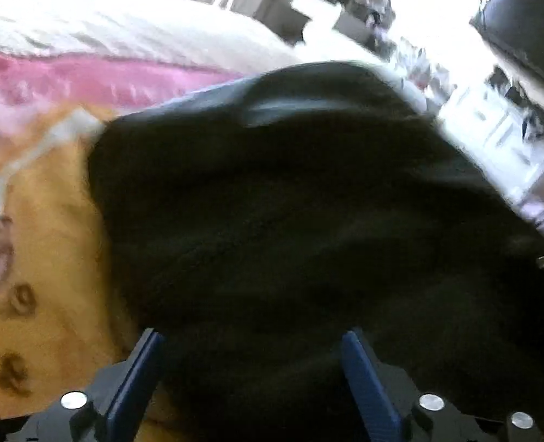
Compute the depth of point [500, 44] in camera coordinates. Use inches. 49.3 in
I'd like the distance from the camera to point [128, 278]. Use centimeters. 17.3 cm
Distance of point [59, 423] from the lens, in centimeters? 5.3 cm
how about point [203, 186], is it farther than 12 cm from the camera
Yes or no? yes
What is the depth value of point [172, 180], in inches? 7.3 in
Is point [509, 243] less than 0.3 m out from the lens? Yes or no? yes
